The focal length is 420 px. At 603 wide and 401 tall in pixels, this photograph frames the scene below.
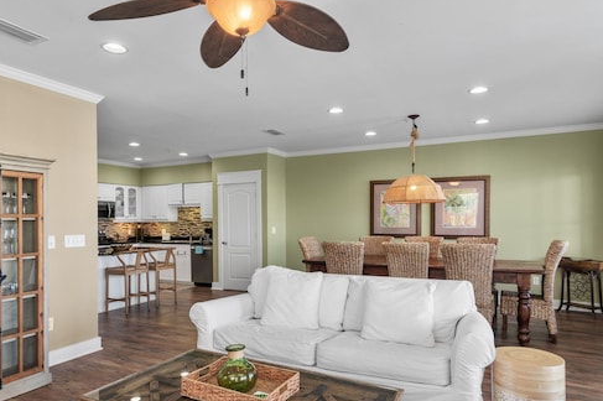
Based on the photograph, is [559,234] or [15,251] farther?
[559,234]

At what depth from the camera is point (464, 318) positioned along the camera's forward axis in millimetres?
2752

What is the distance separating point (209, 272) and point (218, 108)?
4.13 metres

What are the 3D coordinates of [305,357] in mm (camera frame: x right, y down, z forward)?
(23, 1070, 2818)

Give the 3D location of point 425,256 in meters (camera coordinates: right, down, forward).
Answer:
(1.27, 0.58, 4.32)

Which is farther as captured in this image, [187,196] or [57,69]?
[187,196]

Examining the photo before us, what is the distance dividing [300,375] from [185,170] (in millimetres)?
7270

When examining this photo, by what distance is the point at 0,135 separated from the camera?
3324mm

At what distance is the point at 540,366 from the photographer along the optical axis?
7.93ft

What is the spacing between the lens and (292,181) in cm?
790

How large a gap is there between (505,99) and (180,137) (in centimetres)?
441

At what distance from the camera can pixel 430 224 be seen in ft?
22.0

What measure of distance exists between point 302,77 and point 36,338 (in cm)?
313

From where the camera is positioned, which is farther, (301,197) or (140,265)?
(301,197)

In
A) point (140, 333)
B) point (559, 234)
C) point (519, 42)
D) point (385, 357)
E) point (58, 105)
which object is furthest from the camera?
point (559, 234)

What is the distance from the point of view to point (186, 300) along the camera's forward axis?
6.66m

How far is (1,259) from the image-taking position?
3.03 meters

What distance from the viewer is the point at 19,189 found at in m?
3.21

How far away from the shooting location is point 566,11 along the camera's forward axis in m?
2.63

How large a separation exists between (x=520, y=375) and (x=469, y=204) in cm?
436

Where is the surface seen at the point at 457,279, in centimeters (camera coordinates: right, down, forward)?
(157, 79, 423)

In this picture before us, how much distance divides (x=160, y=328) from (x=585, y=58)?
501 centimetres

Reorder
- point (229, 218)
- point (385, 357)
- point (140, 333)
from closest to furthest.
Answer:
point (385, 357)
point (140, 333)
point (229, 218)
